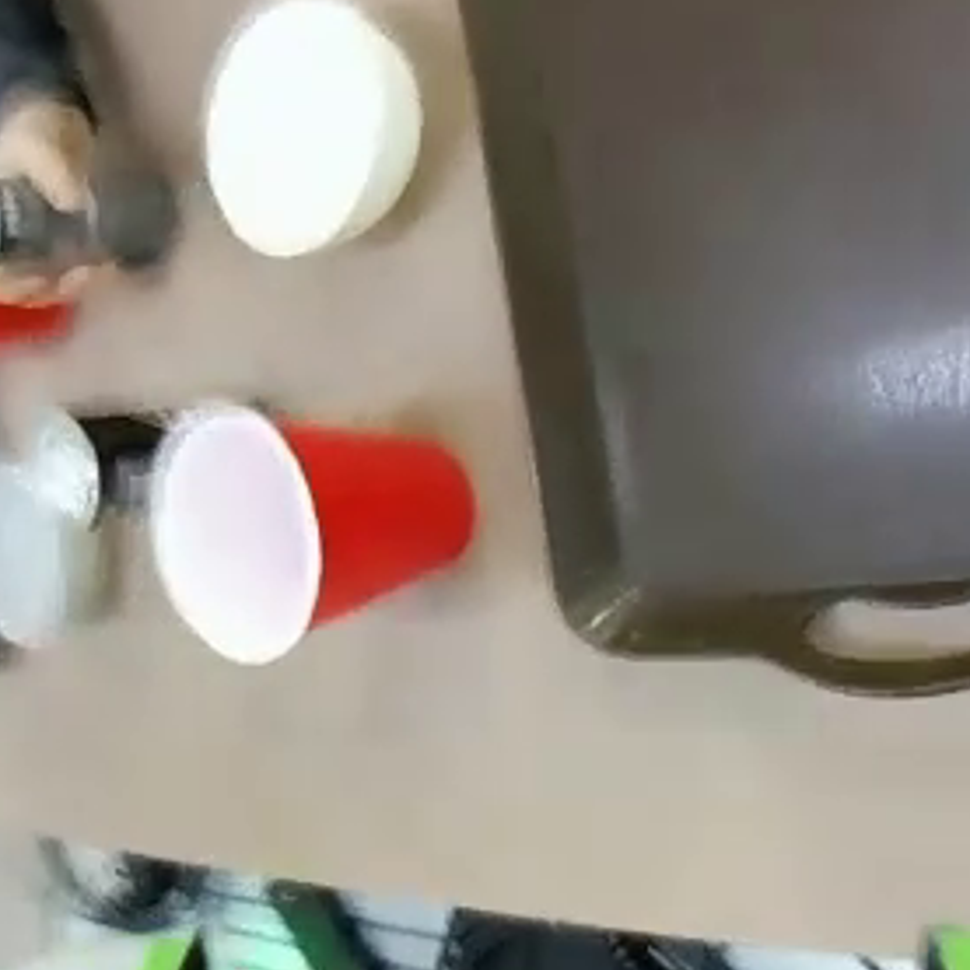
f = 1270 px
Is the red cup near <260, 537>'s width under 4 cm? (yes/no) no
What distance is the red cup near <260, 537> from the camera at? roughly 51.5 cm
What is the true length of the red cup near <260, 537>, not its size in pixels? roughly 12.4 cm
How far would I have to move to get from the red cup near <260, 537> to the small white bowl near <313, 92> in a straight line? roughly 19.0 cm
